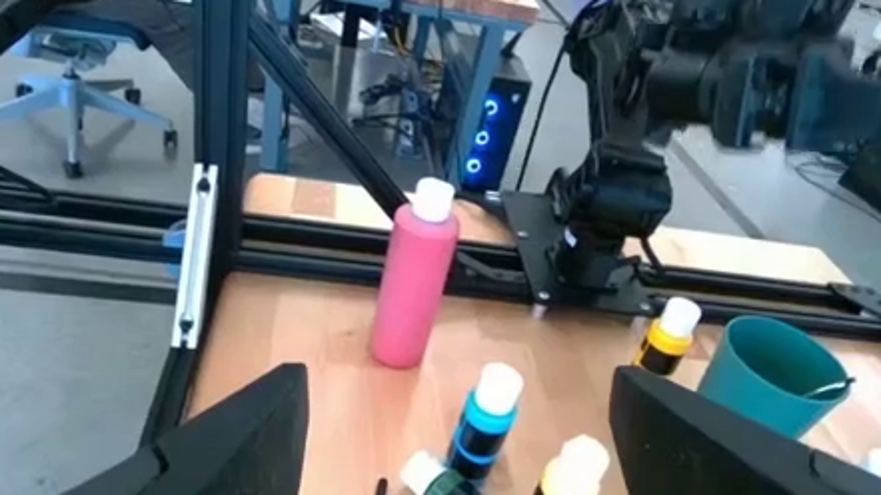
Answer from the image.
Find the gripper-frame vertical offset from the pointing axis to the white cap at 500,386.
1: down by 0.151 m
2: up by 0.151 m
1
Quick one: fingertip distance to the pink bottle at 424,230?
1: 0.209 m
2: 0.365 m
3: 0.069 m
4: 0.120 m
2
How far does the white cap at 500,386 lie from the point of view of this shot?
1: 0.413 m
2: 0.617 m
1
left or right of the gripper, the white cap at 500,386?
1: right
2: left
1
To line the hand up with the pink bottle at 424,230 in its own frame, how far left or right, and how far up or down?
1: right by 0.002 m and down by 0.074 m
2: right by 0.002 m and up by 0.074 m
1
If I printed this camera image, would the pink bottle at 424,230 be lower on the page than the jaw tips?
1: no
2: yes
1
